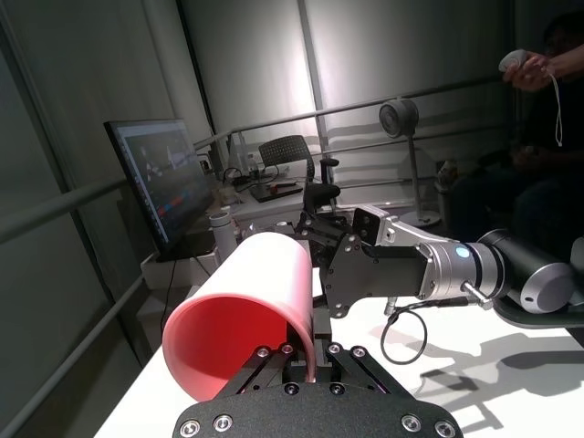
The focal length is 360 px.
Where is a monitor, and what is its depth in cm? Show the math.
Position in the image: (157, 154)
Edge pixels: (142, 121), (188, 227)
Apparent size = sqrt((188 - 142)^2 + (227 - 121)^2) = 116 px
Actual size: about 35.4 cm
Depth = focal length * actual size / apparent size = 360 * 35.4 / 116 = 109.9 cm
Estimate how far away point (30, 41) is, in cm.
115.9
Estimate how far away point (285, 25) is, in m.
2.797
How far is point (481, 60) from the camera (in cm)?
266.7
